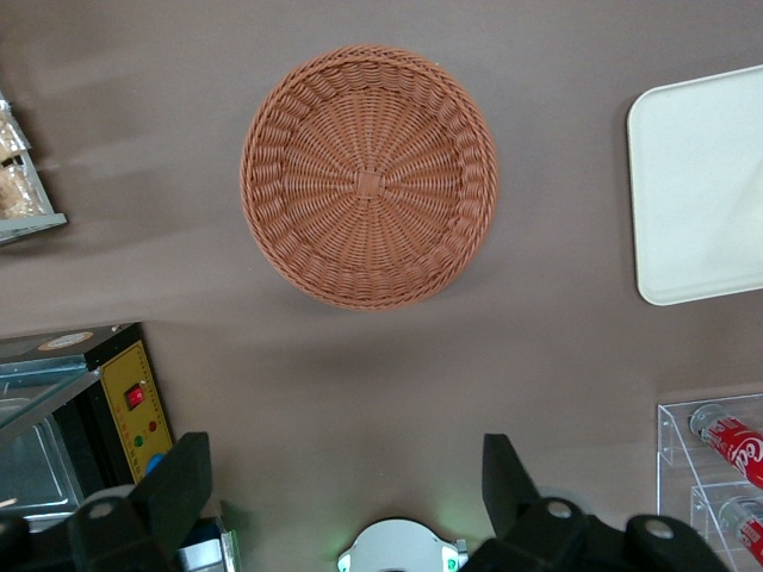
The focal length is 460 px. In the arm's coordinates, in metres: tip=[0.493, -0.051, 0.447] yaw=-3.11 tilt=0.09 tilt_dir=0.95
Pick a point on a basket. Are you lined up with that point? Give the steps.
Basket: pixel (371, 180)
Going straight down, the gripper lands at: (391, 252)
Offset right in the image ≈ -0.024 m
Offset up in the image ≈ 0.090 m
Image right, in the arm's axes = (cos(yaw), sin(yaw)) = (cos(-3.11), sin(-3.11)) = (-1.000, -0.032)
Image up, in the arm's axes = (-sin(yaw), cos(yaw)) = (0.032, -1.000)
Move = offset right · image right + offset up · image up = -0.024 · (-1.000, -0.032) + 0.090 · (0.032, -1.000) = (0.027, -0.089) m
Goal = tip + move = (0.493, -0.051) + (0.027, -0.089) = (0.520, -0.140) m
Distance to move = √(0.027² + (-0.089)²) = 0.093 m
Lined up (within 0.02 m)? 0.093 ≥ 0.02, so no
